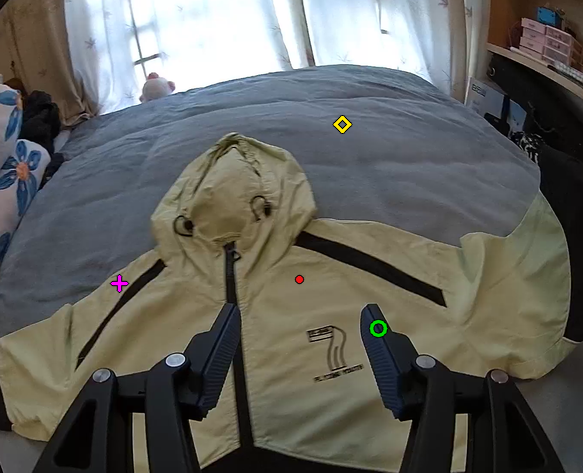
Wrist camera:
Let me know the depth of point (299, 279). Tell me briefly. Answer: I'd say 30.9 cm.
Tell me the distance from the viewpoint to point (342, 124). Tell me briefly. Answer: Its depth is about 55.8 cm.
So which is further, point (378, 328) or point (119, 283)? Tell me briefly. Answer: Point (119, 283) is further away.
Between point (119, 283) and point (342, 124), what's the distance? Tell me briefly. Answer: Approximately 54.2 cm.
